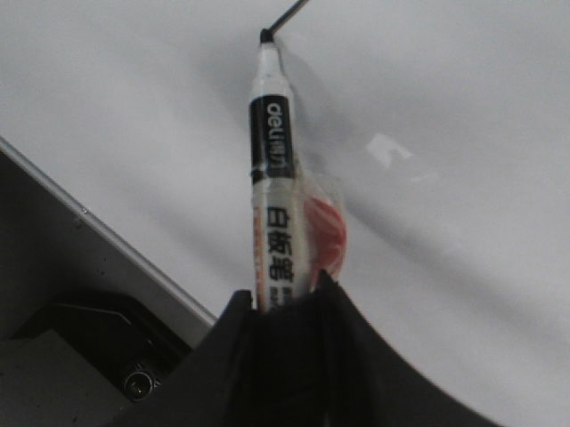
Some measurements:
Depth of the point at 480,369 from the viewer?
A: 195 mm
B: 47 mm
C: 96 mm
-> A: 195 mm
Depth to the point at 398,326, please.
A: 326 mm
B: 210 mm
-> B: 210 mm
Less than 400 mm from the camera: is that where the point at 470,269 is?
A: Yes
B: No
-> A: Yes
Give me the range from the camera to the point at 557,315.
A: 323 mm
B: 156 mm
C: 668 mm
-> B: 156 mm
